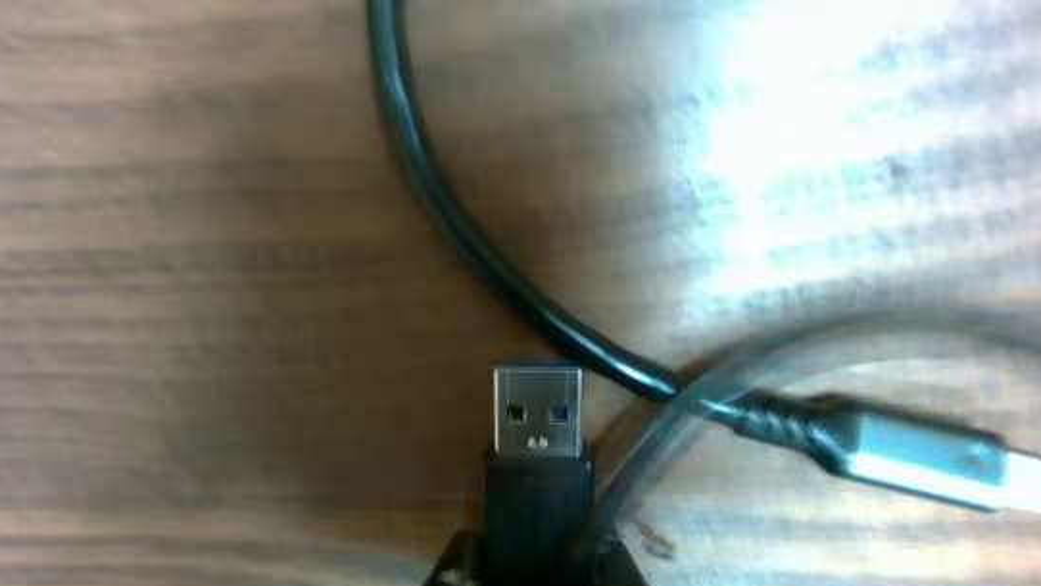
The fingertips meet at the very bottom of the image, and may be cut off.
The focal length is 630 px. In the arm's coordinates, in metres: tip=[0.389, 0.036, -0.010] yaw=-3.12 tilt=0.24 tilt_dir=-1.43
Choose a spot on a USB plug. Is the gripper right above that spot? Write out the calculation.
USB plug: at (534, 417)
Where the gripper would land: (545, 568)
Error right in the image ≈ -0.001 m
Error up in the image ≈ 0.026 m
Image right, in the arm's axes = (cos(yaw), sin(yaw)) = (cos(-3.12), sin(-3.12)) = (-1.000, -0.022)
Image up, in the arm's axes = (-sin(yaw), cos(yaw)) = (0.022, -1.000)
Move = error right × image right + error up × image up = -0.001 × (-1.000, -0.022) + 0.026 × (0.022, -1.000) = (0.002, -0.026) m
Goal = tip + move = (0.389, 0.036) + (0.002, -0.026) = (0.391, 0.010) m
Length of the move = √(0.002² + (-0.026)²) = 0.026 m
Lined up (within 0.02 m)? 0.026 ≥ 0.02, so no
